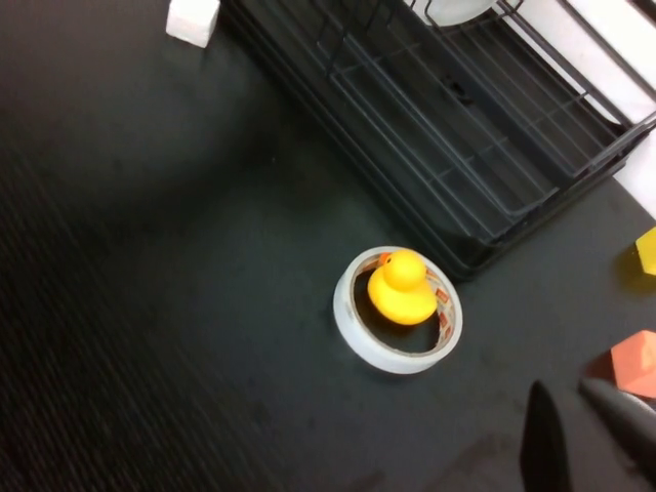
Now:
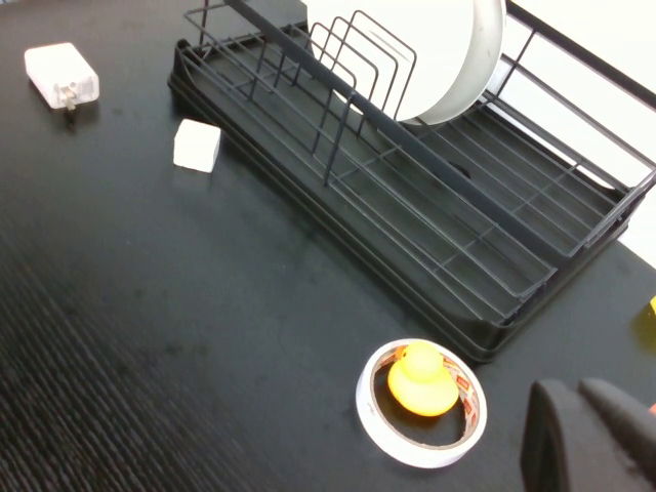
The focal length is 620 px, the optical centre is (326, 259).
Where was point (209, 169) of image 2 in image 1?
[203, 44]
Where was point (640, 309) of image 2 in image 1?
[624, 248]
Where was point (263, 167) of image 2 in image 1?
[262, 50]
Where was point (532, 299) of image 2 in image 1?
[522, 222]
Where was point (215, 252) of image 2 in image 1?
[203, 134]
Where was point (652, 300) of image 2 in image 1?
[638, 240]
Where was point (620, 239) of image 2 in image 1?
[616, 176]
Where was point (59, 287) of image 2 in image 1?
[34, 148]
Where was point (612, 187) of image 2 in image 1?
[616, 120]
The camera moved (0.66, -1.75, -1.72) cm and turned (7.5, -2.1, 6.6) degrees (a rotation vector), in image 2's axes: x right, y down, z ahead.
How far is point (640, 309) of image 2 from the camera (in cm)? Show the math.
Match in image 1: (624, 248)
Lens distortion: small
Corrected for the turn = (624, 248) rotated by (-7.5, 2.1, -6.6) degrees = (655, 293)
Parallax in y = 293 - 309 = -16 px
Pixels from centre = 293 - 259 = 34 px
Depth = (focal length * move down - pixels from centre * move ahead) / parallax = (620 * (-1.75) - 34 * (-1.72)) / (-16) = (-1085 - (-58.48)) / (-16) = -1026.52 / (-16) = 64.2 cm
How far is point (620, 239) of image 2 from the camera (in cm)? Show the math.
Match in image 1: (616, 176)
Lens distortion: small
Corrected for the turn = (616, 176) rotated by (-7.5, 2.1, -6.6) degrees = (633, 223)
Parallax in y = 223 - 239 = -16 px
Pixels from centre = 223 - 259 = -36 px
Depth = (focal length * move down - pixels from centre * move ahead) / parallax = (620 * (-1.75) - (-36) * (-1.72)) / (-16) = (-1085 - 61.92) / (-16) = -1146.92 / (-16) = 71.7 cm
